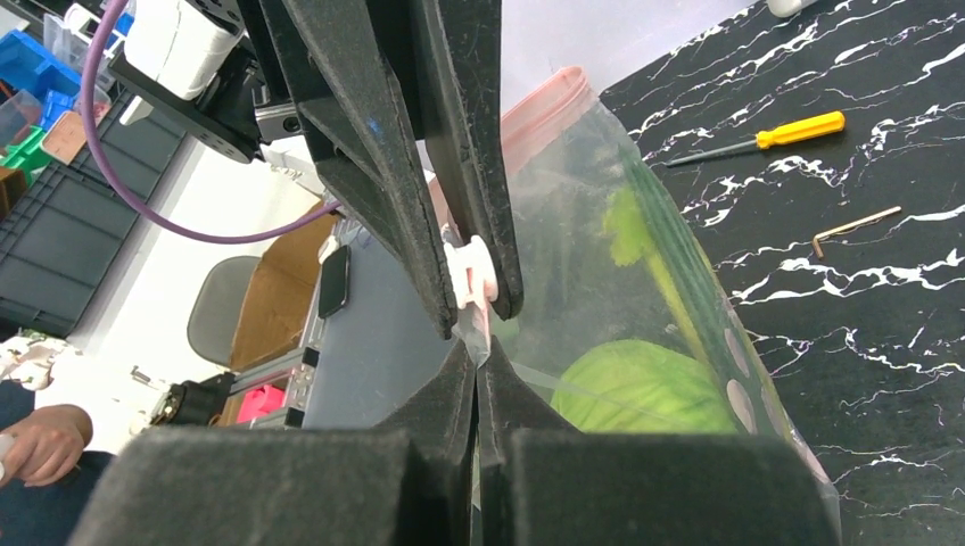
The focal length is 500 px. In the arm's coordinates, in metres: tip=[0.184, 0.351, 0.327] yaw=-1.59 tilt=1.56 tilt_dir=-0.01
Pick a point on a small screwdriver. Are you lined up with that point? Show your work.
Small screwdriver: pixel (825, 124)
Spot straight below the gripper: (758, 523)
Offset right in the picture ≈ 0.165 m
Offset up in the picture ≈ 0.290 m
Picture right, in the arm's axes = (cos(yaw), sin(yaw)) = (cos(-1.59), sin(-1.59)) = (-0.019, -1.000)
Picture up, in the arm's axes = (-sin(yaw), cos(yaw)) = (1.000, -0.019)
Move = offset right × picture right + offset up × picture up = 0.165 × (-0.019, -1.000) + 0.290 × (1.000, -0.019) = (0.287, -0.171) m
Target = tip + move = (0.184, 0.351) + (0.287, -0.171) = (0.471, 0.180) m
Distance to move = √(0.287² + (-0.171)²) = 0.334 m
Lined up (within 0.02 m)? 0.334 ≥ 0.02, so no
